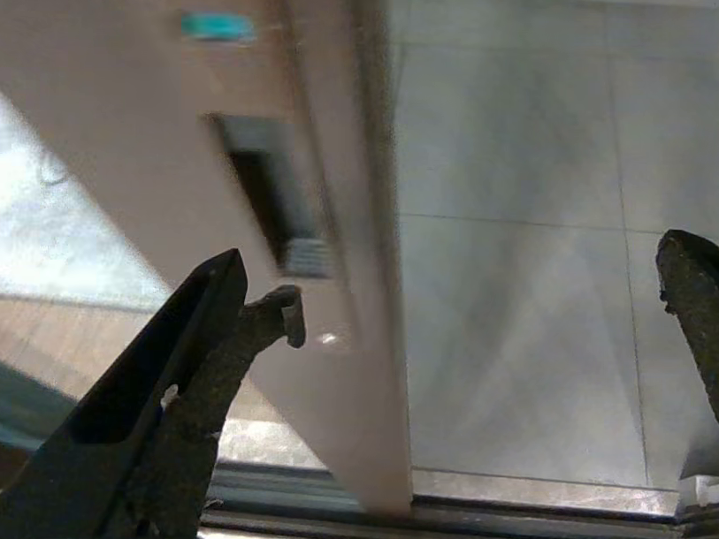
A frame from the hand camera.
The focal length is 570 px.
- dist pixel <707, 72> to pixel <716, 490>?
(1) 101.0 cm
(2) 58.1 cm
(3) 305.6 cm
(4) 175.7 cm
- (1)
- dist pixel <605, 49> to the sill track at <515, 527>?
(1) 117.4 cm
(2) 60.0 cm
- (1)
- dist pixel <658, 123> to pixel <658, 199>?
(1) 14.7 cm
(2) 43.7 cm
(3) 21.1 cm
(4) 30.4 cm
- (3)
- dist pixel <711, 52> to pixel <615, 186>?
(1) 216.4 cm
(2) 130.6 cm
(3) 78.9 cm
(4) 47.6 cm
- (4)
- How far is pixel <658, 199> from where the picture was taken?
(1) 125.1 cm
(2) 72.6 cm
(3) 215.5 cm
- (1)
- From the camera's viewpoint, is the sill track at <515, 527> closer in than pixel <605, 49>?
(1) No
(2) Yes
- (2)
